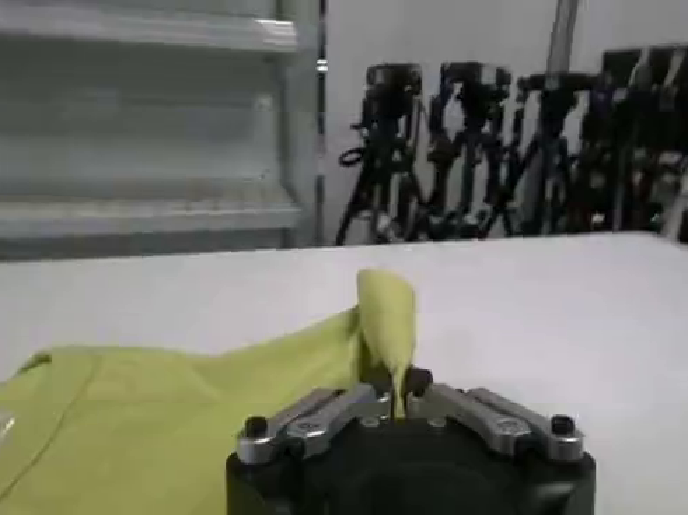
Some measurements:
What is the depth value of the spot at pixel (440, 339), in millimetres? 370 mm
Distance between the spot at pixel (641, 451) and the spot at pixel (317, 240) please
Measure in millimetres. 753 mm
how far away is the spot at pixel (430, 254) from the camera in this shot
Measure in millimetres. 577 mm
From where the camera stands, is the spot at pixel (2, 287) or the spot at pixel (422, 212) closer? the spot at pixel (2, 287)
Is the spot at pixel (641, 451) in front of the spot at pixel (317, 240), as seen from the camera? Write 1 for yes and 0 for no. 1
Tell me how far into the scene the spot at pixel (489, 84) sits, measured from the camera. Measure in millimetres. 1237 mm
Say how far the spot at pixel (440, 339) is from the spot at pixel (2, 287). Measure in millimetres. 403 mm
